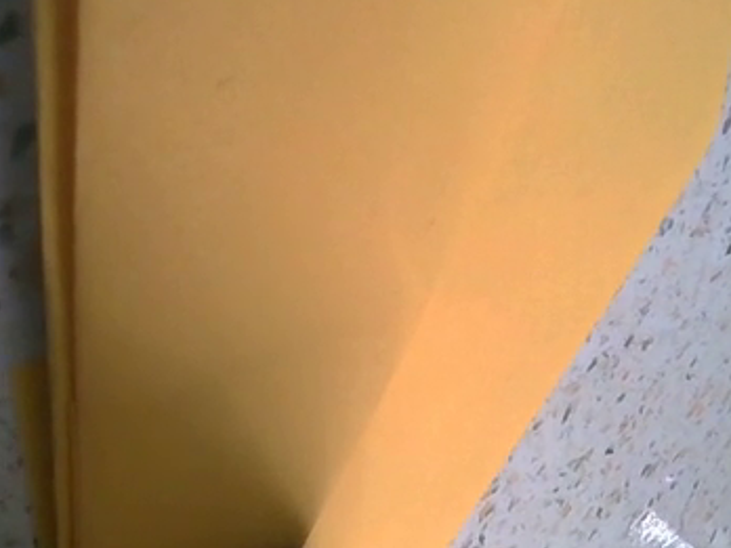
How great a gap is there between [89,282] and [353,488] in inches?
1.80

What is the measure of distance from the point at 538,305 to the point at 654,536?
0.315 feet

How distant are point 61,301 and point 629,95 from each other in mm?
76

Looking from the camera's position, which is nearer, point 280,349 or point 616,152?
point 280,349

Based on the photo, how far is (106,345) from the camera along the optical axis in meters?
0.063

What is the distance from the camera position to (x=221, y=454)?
3.00 inches

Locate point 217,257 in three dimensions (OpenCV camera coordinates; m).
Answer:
(-0.012, -0.001, 0.068)

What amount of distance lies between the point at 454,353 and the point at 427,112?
0.103 feet

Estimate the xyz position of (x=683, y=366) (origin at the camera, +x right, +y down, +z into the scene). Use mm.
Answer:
(58, 17, 154)

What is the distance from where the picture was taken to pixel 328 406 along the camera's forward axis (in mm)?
85

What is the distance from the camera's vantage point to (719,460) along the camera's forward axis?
19.1 cm

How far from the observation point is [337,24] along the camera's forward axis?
68mm

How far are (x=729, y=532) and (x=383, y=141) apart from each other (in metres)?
0.190

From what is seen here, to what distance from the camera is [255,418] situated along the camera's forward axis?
0.078 meters

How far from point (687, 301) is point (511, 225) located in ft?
0.201

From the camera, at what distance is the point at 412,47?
7.6 centimetres

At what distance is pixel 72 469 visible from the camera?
6.6 cm

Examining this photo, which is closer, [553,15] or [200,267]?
[200,267]

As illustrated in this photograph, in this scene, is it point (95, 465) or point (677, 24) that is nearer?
point (95, 465)

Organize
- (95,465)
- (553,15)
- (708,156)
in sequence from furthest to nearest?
(708,156) → (553,15) → (95,465)

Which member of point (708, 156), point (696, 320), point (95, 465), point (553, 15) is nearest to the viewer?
point (95, 465)

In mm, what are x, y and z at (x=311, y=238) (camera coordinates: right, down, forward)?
(-5, -3, 75)

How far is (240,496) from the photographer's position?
0.080 m
